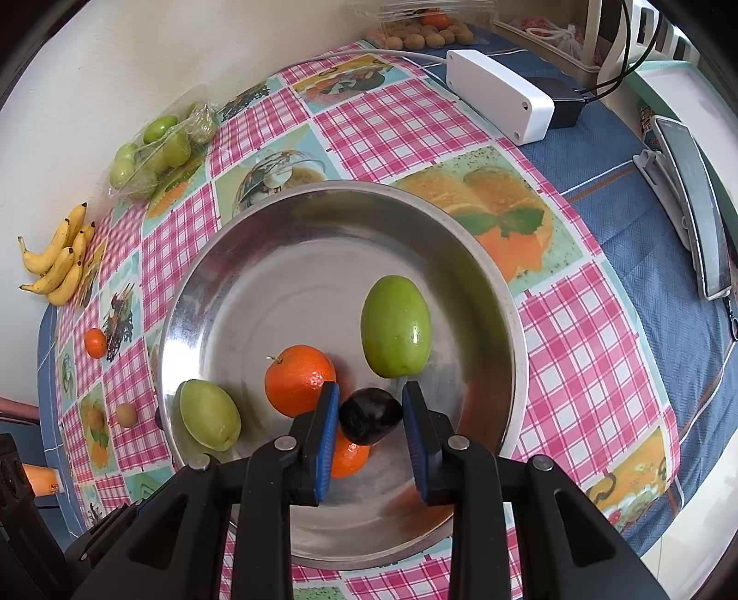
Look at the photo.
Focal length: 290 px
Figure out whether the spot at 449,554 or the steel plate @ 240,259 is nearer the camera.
the spot at 449,554
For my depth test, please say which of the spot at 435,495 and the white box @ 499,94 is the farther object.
the white box @ 499,94
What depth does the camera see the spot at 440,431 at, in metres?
approx. 0.085 meters
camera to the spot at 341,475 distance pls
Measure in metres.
approx. 0.126 meters
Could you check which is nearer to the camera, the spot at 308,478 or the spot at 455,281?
the spot at 308,478
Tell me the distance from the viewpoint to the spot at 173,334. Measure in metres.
approx. 0.173 meters
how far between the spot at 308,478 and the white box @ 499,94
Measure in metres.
approx. 0.272 meters
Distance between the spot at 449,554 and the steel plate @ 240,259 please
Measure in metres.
approx. 0.247 meters
